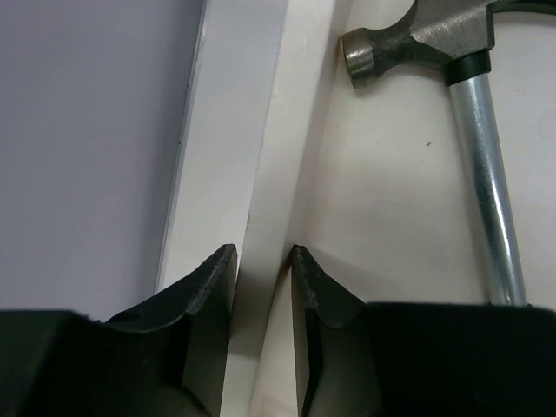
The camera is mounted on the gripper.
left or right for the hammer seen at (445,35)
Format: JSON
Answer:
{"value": "right"}
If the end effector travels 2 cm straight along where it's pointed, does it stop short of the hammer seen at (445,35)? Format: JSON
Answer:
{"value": true}
